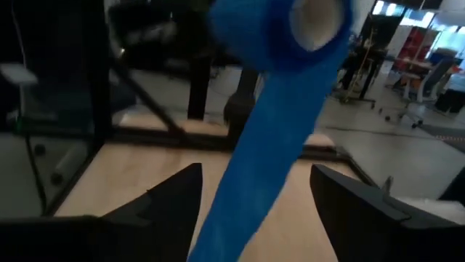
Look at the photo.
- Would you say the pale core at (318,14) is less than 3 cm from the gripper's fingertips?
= no
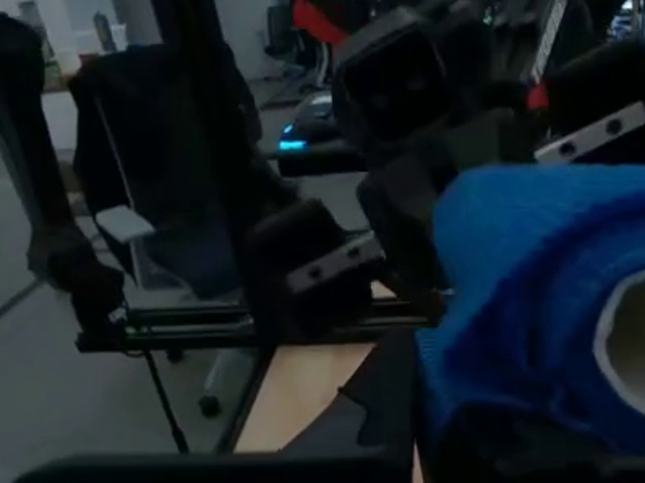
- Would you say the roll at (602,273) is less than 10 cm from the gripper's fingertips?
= yes
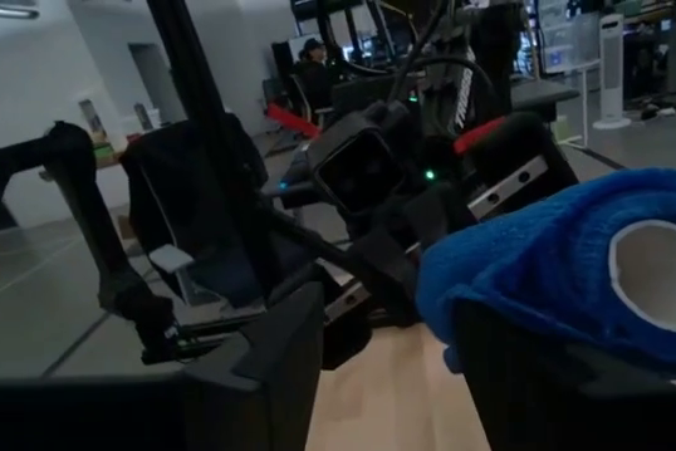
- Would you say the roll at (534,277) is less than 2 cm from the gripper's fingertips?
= no
